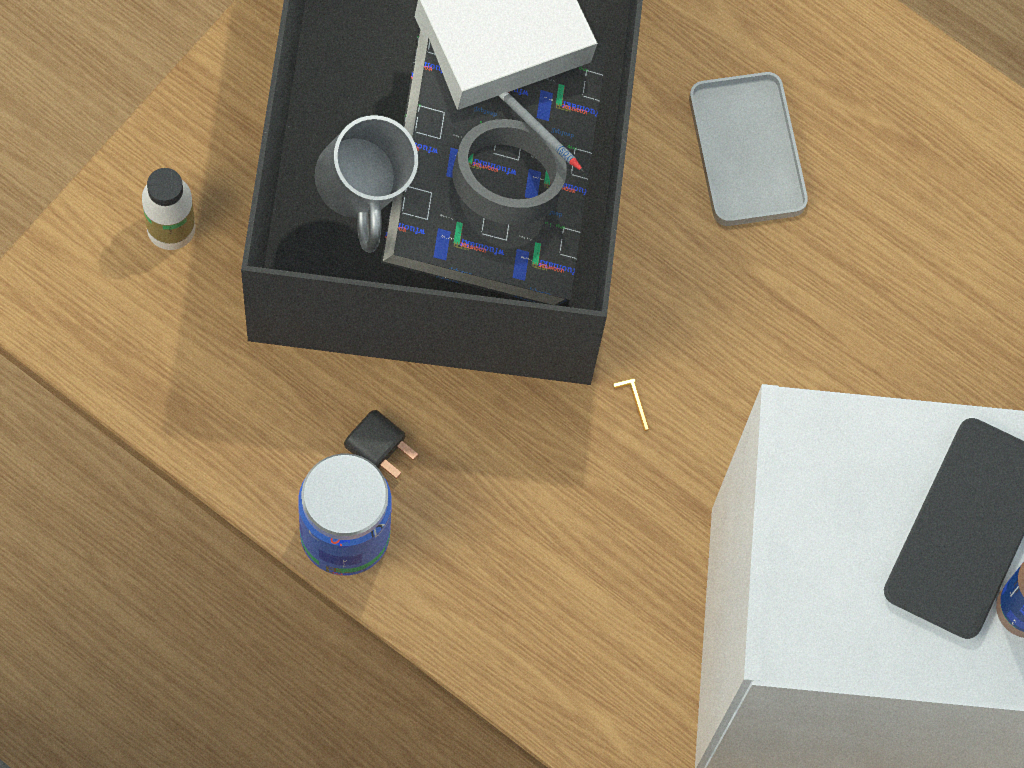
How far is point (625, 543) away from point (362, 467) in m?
0.26

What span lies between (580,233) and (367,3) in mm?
291

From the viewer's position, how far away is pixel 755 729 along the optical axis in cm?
229.7

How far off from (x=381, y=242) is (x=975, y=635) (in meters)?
0.70

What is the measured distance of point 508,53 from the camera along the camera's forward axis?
2505mm

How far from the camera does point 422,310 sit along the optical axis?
2455 millimetres

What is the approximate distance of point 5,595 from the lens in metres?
3.14

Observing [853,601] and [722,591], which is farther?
[722,591]

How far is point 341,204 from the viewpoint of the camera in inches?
97.62

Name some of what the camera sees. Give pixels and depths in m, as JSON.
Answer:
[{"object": "pen", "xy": [540, 130], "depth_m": 2.498}, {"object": "tray", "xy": [748, 149], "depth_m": 2.657}]

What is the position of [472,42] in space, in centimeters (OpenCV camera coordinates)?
(-3.3, -28.8, 250.4)

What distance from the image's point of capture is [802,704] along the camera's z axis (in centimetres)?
220.7

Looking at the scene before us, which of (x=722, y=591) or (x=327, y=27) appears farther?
(x=327, y=27)

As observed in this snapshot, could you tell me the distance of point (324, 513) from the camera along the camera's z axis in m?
2.41

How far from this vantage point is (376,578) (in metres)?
2.51

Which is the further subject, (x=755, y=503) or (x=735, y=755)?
(x=735, y=755)

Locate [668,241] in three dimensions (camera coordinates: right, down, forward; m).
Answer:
(0.138, -0.126, 2.628)

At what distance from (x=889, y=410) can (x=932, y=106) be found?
530mm
